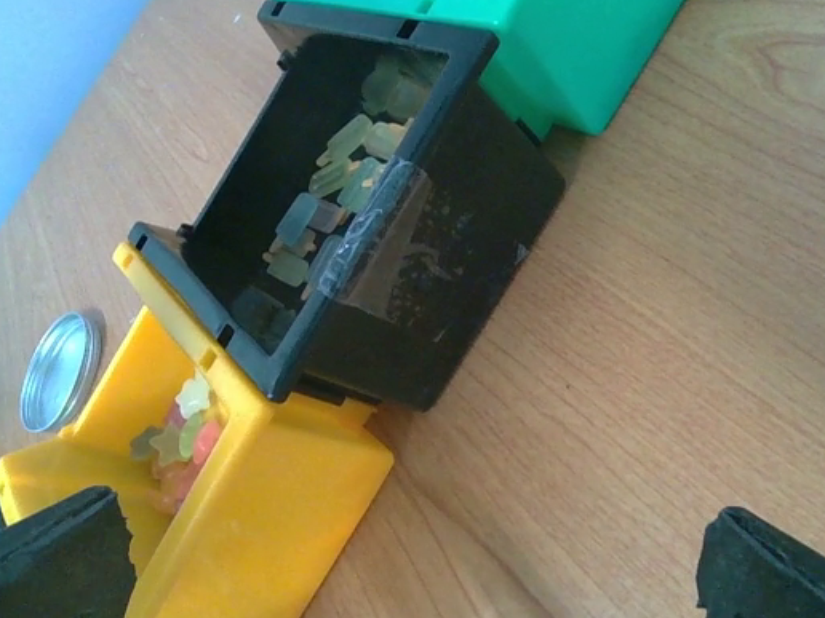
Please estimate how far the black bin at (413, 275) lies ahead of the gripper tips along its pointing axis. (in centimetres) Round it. 11
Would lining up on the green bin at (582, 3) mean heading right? Yes.
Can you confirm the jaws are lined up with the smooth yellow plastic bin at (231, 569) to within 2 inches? No.
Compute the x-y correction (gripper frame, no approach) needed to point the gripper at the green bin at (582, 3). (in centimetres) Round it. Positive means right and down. (5, -7)
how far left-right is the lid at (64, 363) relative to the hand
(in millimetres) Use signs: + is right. -257
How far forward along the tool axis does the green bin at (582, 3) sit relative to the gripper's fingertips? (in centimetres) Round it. 14
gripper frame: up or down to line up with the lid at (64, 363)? down
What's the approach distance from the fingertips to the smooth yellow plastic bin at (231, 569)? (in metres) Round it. 0.07
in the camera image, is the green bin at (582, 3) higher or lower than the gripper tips Higher.
